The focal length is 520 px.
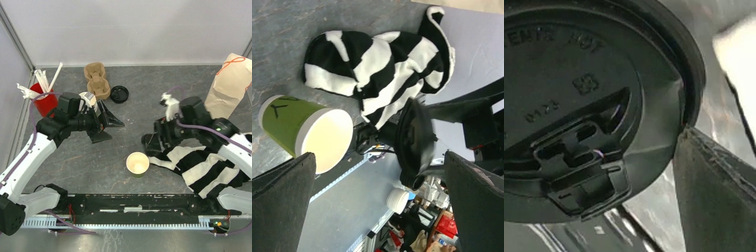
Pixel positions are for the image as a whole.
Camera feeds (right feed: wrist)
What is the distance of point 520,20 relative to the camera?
0.127 meters

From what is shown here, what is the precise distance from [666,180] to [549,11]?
255mm

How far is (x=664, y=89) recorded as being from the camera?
147 millimetres

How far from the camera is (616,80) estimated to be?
14.3cm

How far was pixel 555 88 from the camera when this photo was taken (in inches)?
5.56

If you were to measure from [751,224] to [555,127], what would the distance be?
70 millimetres

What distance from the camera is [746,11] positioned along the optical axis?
32.8cm

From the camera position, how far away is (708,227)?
0.397ft

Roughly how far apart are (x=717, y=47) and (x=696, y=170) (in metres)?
0.204

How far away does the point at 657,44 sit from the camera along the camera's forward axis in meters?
0.141

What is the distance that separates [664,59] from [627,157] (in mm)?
34

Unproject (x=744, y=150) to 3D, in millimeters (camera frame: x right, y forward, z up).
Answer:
(71, 346, -14)

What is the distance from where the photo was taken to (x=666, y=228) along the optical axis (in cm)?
37.8

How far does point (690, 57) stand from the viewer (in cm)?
14.8

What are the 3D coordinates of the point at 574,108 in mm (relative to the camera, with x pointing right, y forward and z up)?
(-16, 147, 5)

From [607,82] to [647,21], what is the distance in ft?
0.065

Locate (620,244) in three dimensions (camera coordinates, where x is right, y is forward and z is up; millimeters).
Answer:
(-9, 395, -86)

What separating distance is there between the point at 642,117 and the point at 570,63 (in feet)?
0.092
